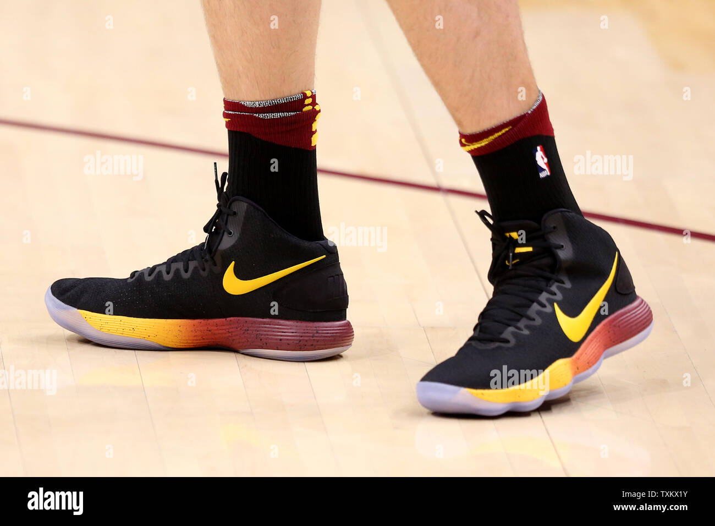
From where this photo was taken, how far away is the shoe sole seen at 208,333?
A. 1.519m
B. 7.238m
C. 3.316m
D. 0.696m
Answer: A
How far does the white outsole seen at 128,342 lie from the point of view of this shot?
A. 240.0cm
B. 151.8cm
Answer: B
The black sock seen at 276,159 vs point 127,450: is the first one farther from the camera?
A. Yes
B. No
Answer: A
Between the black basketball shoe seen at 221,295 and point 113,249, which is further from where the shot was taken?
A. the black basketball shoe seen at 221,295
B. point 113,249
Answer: B
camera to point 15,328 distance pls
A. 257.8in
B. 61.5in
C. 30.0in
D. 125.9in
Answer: B
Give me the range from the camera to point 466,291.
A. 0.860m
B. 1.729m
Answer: B
